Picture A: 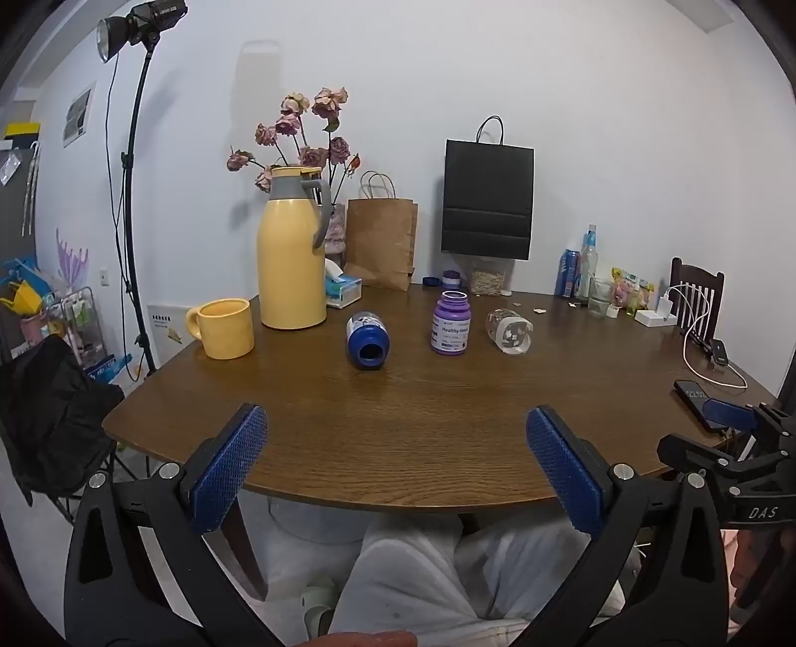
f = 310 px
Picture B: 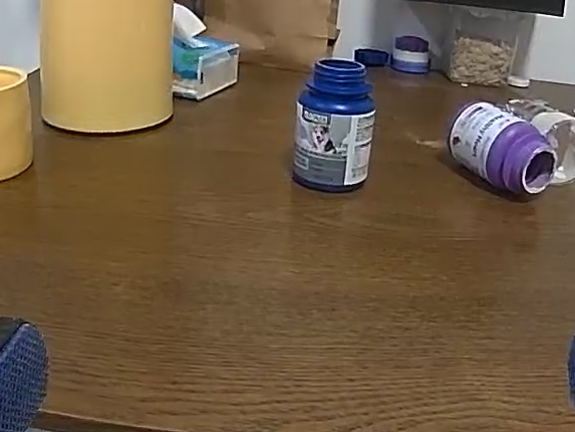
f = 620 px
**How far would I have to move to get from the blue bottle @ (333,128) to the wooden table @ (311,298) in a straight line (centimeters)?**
15.8 centimeters.

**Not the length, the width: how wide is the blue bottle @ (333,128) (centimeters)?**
6.3 centimeters.

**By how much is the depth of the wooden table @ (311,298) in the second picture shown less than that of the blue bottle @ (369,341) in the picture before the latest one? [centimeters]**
8.0 centimeters.

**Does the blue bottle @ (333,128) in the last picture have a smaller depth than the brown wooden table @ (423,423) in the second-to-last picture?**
No.

